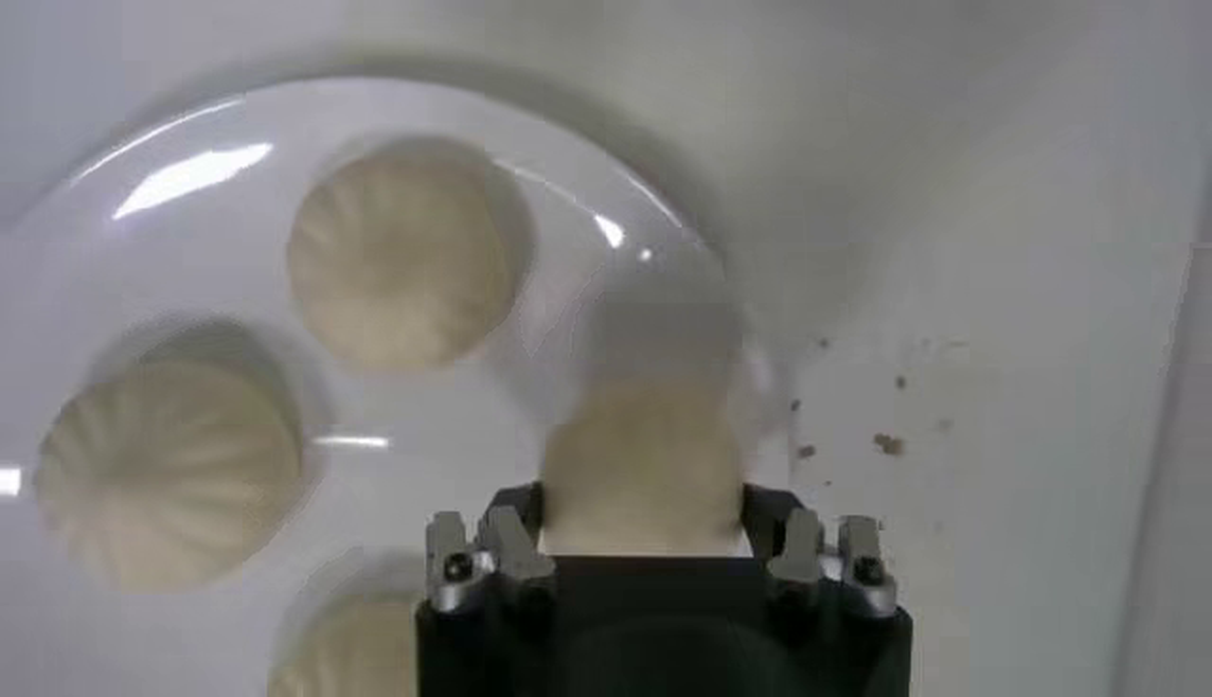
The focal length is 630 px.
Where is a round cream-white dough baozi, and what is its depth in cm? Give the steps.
Location: (165, 478)
Edges: (121, 375), (214, 577)
Size in pixels = √((214 − 121)² + (577 − 375)²) = 222 px
Real size ≈ 7.5 cm
Depth = focal length × real size / size in pixels = 630 × 7.5 / 222 = 21.3 cm
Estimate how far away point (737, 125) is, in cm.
27.9
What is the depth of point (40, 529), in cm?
23.3
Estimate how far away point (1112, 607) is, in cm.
32.1
